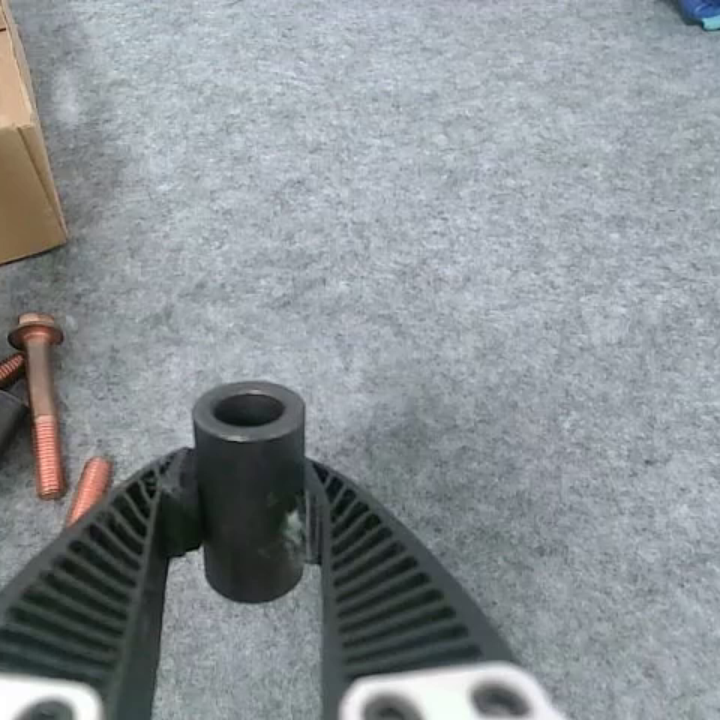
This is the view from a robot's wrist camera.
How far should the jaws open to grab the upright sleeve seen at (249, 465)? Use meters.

0.018 meters

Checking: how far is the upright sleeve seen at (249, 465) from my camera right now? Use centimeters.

11.3 centimeters

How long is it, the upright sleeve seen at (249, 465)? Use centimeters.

4.2 centimeters

